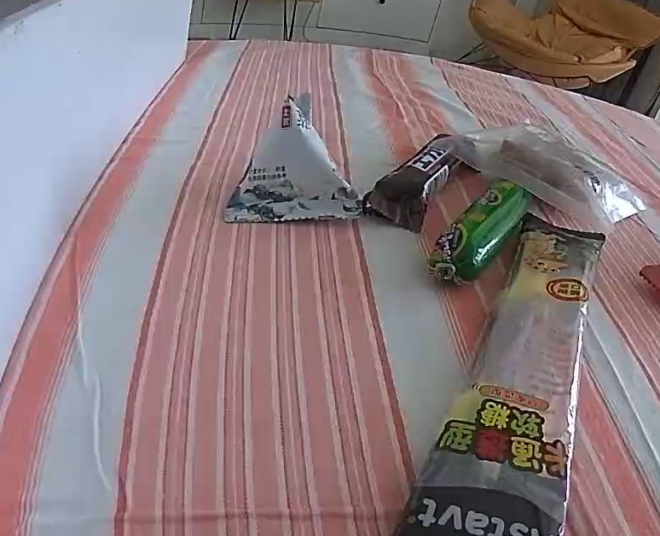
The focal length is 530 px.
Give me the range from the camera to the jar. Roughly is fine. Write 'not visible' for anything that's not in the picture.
not visible
I want to know how far point <406, 79> is from the camera. Roughly is fine.
45 cm
How far would I have to move to get from point <322, 14> to the small dark brown bar at pixel <411, 182> in a straight line? Roughly is fine. Write 'not visible' for anything that's not in the picture.
254 cm
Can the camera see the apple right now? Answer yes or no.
No
Give a pixel on a long black candy pack, and its distance along the optical axis in cm. Write 'not visible' for anything that's not in the picture.
<505, 429>, 13 cm
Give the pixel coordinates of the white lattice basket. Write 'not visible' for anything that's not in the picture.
not visible
How far away from the viewer does point <633, 424> sit? Roughly is fine.
16 cm
Camera-wise, point <524, 6> or the green sausage-shaped pack, which is closer? Write 'not visible' for anything that's not in the picture.
The green sausage-shaped pack
Point <552, 113> from the white triangular pouch at pixel <287, 182>, distance? Roughly is fine. Write 'not visible' for anything that's not in the picture.
33 cm
